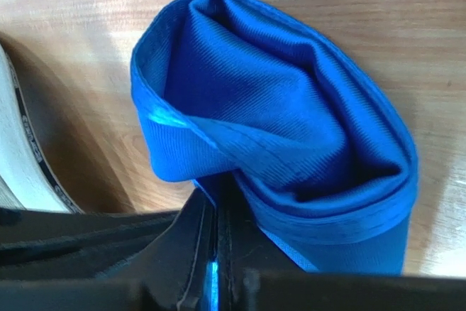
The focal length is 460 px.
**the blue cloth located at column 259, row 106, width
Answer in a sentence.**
A grasp on the blue cloth located at column 259, row 106 requires a jaw opening of about 4.2 centimetres.

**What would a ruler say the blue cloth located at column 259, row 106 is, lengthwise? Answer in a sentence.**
The longest visible dimension of the blue cloth located at column 259, row 106 is 8.0 centimetres.

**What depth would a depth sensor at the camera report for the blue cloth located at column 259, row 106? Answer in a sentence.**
The camera sees the blue cloth located at column 259, row 106 at a depth of 11.4 centimetres.

